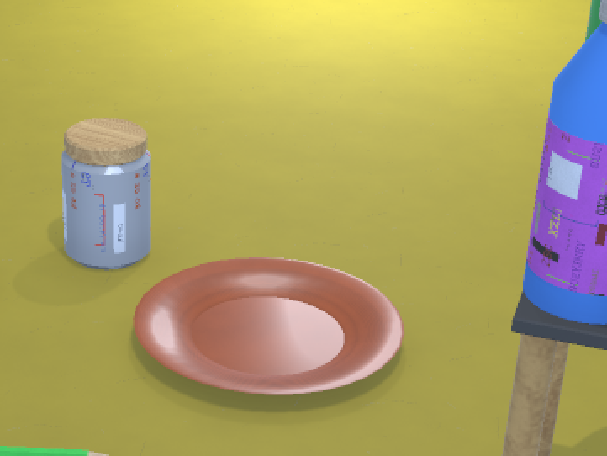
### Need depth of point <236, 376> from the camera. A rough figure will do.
about 36 inches

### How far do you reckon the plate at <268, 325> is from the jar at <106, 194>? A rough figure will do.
about 6 inches

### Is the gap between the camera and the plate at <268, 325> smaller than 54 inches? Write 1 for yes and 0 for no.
1

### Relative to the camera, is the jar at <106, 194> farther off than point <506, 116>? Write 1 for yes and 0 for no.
0

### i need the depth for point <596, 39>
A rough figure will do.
about 24 inches

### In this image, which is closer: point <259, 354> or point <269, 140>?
point <259, 354>

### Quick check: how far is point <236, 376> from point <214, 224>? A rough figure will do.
about 10 inches

